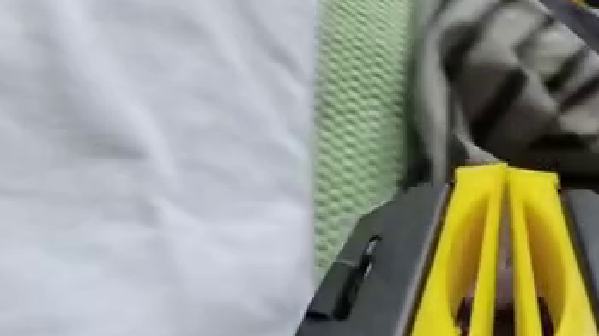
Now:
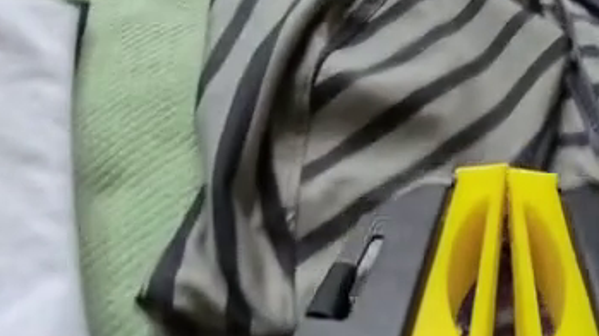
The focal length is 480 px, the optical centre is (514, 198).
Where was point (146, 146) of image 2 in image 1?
[354, 94]
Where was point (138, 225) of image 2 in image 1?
[340, 169]
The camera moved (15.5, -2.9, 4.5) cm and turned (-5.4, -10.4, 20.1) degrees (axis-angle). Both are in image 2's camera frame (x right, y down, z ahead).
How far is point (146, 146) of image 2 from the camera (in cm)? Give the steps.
Match in image 1: (354, 94)
Lens distortion: too large to triangulate
Estimated depth: about 23.8 cm
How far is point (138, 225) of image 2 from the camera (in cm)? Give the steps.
Match in image 1: (340, 169)
Lens distortion: too large to triangulate
Estimated depth: about 21.6 cm
